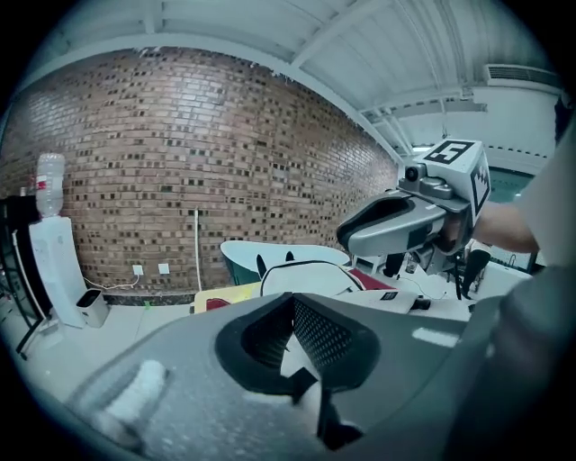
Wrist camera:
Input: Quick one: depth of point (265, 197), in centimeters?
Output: 125.0cm
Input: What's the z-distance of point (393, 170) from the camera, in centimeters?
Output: 280.9cm
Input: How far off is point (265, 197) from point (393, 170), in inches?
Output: 135.7in
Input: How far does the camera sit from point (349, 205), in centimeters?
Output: 199.0cm
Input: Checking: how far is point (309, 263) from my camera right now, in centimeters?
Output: 40.4cm
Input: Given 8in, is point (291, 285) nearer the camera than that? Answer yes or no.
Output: no
